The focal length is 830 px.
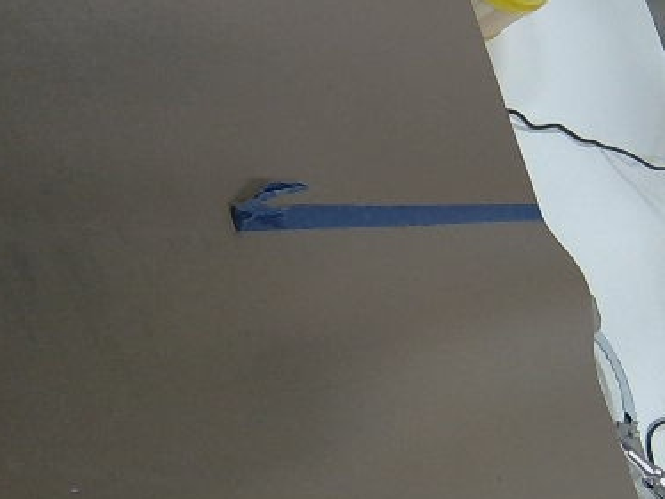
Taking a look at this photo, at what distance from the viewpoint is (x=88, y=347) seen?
0.753ft

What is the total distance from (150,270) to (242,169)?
0.204 ft

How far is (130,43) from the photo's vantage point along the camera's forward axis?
28.3 cm

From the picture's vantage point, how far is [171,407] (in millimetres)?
242

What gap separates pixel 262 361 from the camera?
0.899 ft

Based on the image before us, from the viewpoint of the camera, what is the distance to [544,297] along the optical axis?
1.403ft

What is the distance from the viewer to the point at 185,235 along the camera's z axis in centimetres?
27.0

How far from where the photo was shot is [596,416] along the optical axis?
423 millimetres

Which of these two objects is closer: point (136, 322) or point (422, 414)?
point (136, 322)

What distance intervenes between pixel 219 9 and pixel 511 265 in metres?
0.189

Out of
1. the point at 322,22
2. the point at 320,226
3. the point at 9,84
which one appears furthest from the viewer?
the point at 322,22

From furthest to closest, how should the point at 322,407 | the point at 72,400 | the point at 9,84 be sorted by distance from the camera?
the point at 322,407, the point at 9,84, the point at 72,400

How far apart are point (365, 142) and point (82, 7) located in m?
0.133

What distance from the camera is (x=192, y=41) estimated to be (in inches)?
12.02

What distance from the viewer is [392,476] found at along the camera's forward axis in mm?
299

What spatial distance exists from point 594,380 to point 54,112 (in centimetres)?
30.9

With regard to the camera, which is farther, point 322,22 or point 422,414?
point 322,22

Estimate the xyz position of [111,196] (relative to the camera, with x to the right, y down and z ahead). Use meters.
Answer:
(-0.068, -0.016, 0.254)

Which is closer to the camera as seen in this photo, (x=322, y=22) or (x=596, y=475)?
(x=322, y=22)

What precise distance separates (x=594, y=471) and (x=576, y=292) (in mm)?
99

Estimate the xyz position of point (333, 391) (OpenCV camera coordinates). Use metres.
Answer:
(0.000, 0.051, 0.293)

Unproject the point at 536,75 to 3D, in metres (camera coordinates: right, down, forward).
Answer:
(0.188, -0.160, 0.780)

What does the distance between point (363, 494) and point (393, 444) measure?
2.6 centimetres
